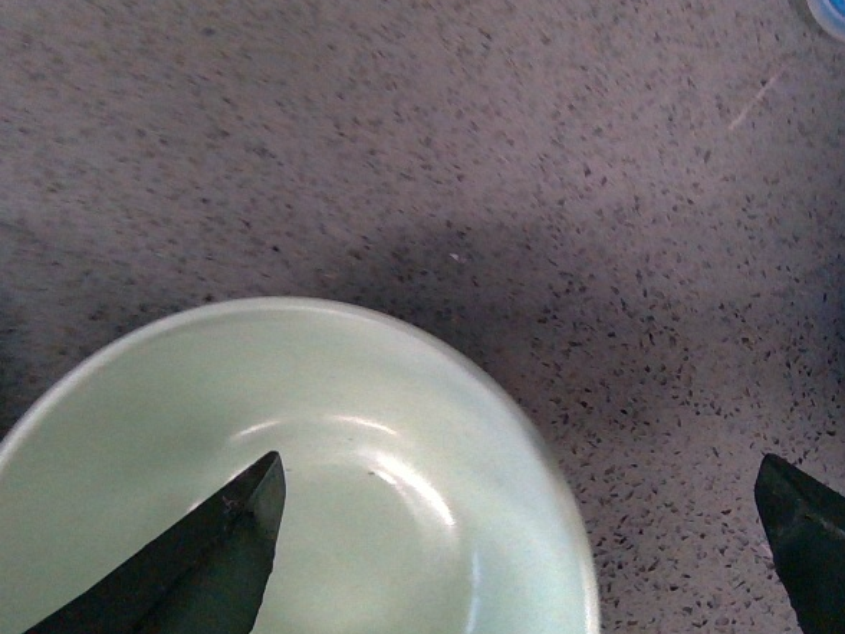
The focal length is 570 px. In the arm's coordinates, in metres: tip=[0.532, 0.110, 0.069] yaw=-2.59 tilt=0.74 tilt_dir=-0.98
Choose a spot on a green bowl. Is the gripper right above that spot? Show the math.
Green bowl: at (436, 551)
Spot straight below the gripper: (502, 466)
Gap right in the picture ≈ -0.016 m
Gap up in the picture ≈ -0.024 m
Picture right, in the arm's axes = (cos(yaw), sin(yaw)) = (cos(-2.59), sin(-2.59)) = (-0.852, -0.524)
Picture up, in the arm's axes = (-sin(yaw), cos(yaw)) = (0.524, -0.852)
Move = gap right × picture right + gap up × picture up = -0.016 × (-0.852, -0.524) + (-0.024) × (0.524, -0.852) = (0.001, 0.029) m
Goal = tip + move = (0.532, 0.110) + (0.001, 0.029) = (0.533, 0.139) m
Length of the move = √(0.001² + 0.029²) = 0.029 m
Lined up (within 0.02 m)? 0.029 ≥ 0.02, so no
